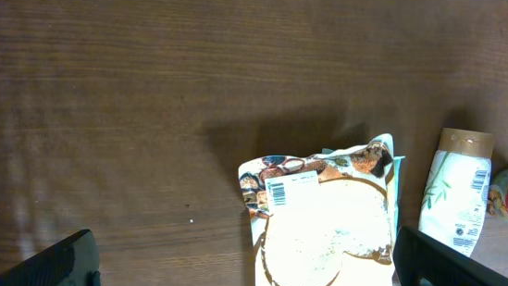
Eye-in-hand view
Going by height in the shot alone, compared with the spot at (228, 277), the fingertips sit higher.
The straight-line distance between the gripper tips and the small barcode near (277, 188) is 18.5 cm.
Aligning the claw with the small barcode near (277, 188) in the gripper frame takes 2.8 cm right and 9.0 cm down.
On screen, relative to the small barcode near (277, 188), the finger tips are lower.
